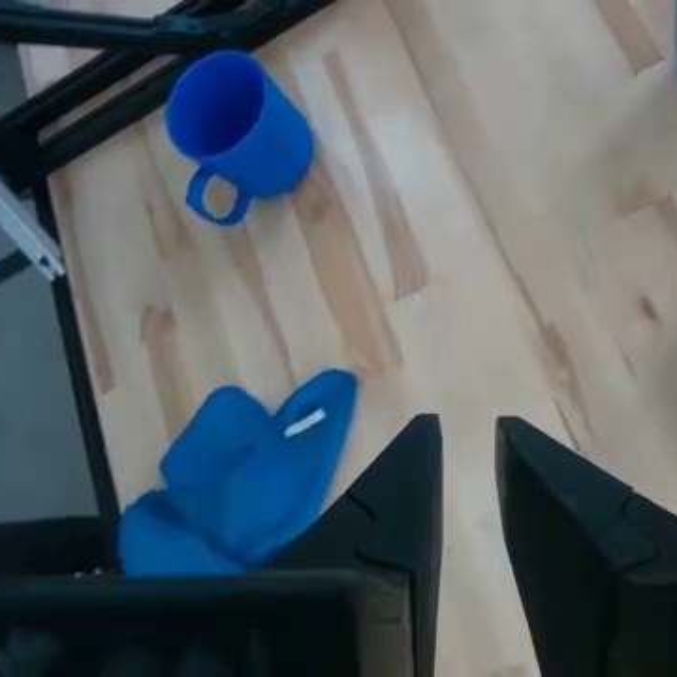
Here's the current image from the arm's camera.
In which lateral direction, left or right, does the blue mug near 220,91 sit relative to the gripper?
left

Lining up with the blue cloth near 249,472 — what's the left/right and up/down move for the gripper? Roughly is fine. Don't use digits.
left: one hundred forty-two millimetres; down: two hundred millimetres

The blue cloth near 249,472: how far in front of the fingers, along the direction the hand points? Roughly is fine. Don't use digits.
two hundred ninety-six millimetres

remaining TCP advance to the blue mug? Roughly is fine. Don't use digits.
four hundred eight millimetres

